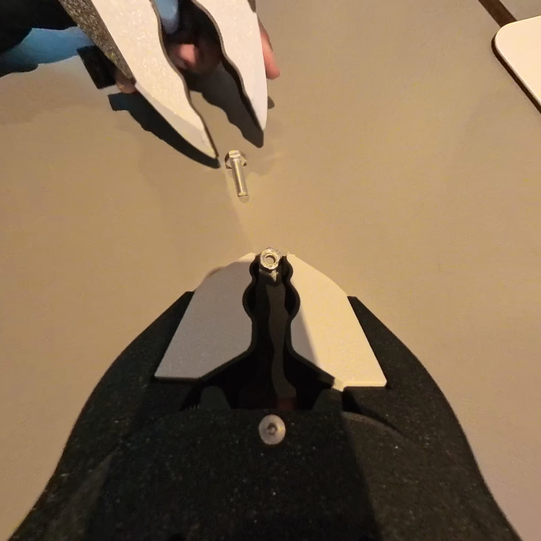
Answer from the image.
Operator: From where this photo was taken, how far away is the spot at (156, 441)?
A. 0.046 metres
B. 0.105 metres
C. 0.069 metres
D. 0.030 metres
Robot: A. 0.046 metres
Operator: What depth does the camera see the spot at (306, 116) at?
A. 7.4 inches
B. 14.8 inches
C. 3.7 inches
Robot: A. 7.4 inches
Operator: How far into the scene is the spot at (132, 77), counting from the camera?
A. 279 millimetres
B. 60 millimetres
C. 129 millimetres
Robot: C. 129 millimetres
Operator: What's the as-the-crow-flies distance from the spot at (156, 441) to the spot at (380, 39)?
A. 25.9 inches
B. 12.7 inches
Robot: B. 12.7 inches
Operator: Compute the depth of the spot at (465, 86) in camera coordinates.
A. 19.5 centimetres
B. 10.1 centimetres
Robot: A. 19.5 centimetres
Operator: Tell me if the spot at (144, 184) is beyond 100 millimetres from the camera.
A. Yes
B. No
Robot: A. Yes
